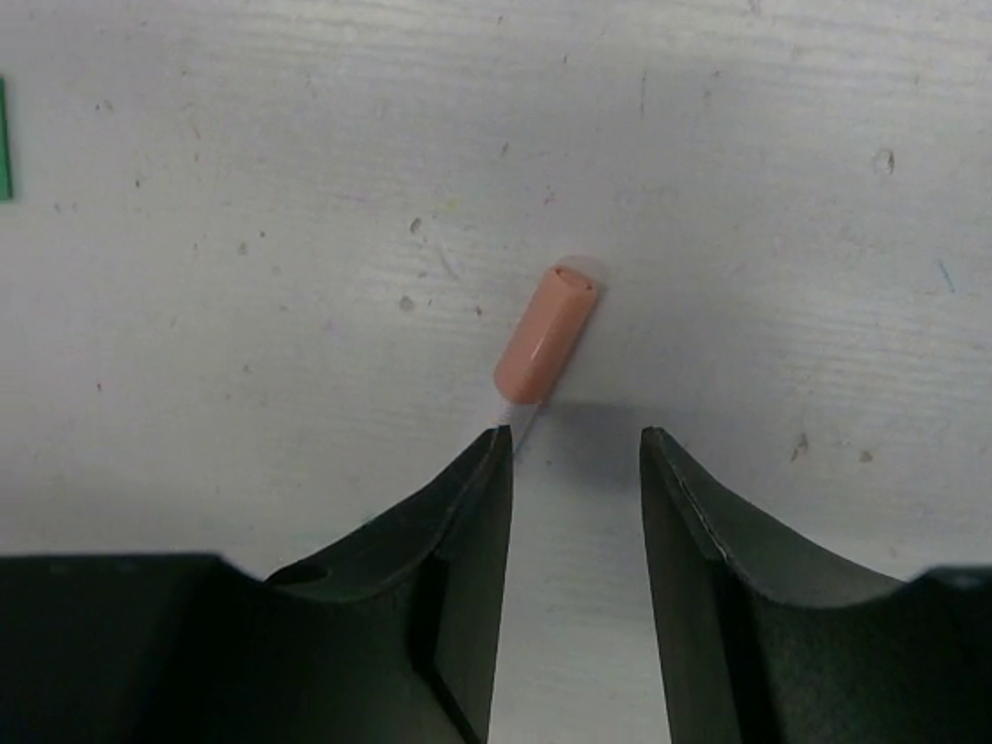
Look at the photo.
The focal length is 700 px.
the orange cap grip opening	14 millimetres
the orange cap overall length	34 millimetres
